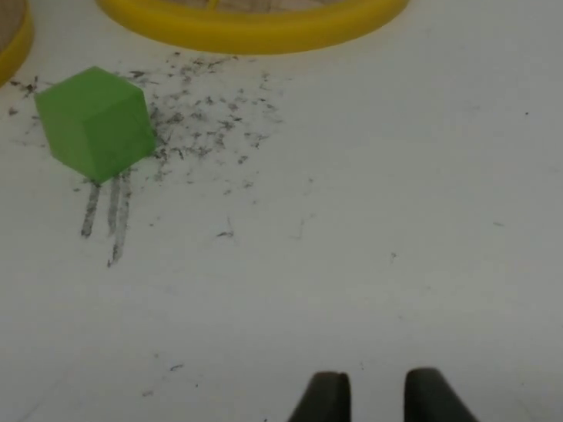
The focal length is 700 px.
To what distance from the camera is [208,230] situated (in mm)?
304

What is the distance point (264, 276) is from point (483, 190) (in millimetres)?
112

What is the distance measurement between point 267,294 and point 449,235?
0.084 m

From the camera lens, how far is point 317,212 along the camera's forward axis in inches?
12.20

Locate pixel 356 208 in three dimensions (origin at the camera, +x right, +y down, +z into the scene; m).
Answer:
(0.033, -0.001, 0.311)

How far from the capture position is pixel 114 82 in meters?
0.329

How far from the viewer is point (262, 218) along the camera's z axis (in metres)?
0.308

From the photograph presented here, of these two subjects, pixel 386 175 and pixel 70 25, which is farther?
pixel 70 25

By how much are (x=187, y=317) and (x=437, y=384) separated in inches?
6.81

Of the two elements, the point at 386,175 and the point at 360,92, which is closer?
the point at 386,175

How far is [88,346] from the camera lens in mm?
259

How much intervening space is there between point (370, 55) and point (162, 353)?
233 mm

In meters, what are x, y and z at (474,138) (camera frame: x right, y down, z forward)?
(0.097, -0.037, 0.347)

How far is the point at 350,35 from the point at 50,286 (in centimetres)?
23.5

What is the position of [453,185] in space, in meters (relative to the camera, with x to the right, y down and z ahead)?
(0.080, -0.012, 0.320)

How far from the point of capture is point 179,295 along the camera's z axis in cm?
27.6

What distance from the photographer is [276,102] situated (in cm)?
37.7

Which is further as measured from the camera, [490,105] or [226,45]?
[226,45]

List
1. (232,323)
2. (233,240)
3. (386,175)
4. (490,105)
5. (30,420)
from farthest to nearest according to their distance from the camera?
1. (490,105)
2. (386,175)
3. (233,240)
4. (232,323)
5. (30,420)

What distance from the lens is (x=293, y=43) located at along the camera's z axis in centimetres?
41.2

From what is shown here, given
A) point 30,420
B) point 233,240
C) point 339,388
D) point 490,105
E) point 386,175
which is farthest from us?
point 490,105

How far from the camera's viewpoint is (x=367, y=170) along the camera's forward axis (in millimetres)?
331

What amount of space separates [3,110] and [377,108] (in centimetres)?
19.2
